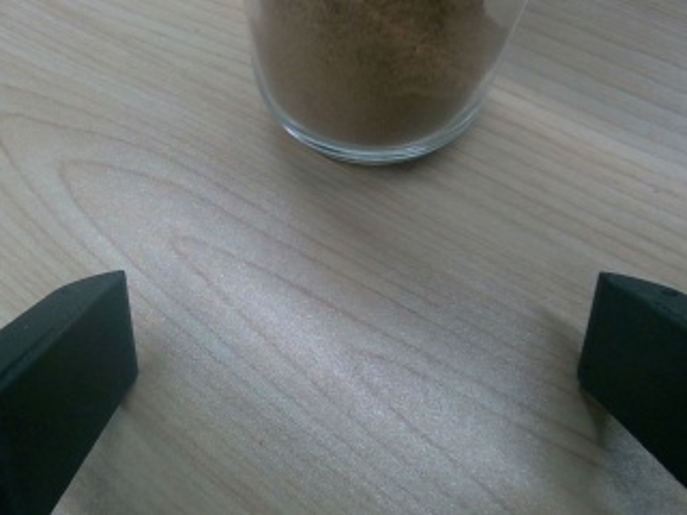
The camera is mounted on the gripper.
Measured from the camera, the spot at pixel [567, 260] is 9.4 centimeters away.
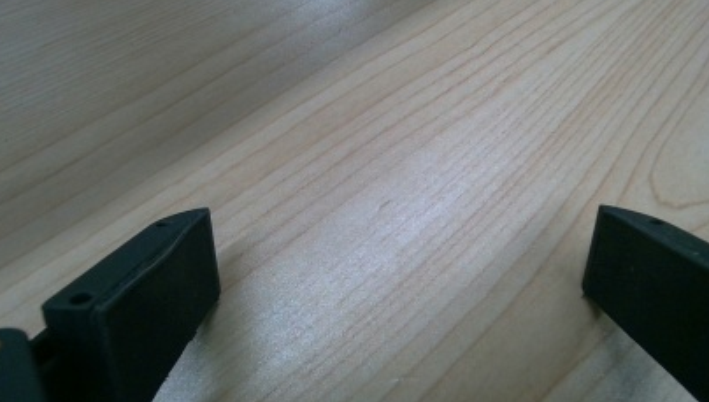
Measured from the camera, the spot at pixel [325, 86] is 16.5 centimeters away.
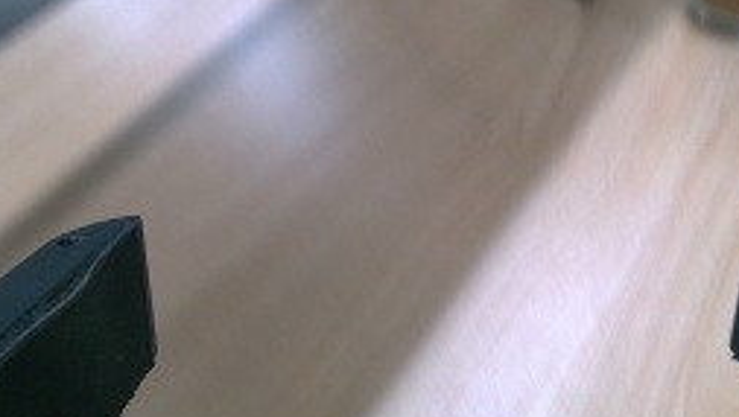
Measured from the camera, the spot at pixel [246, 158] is 34.6 centimeters away.
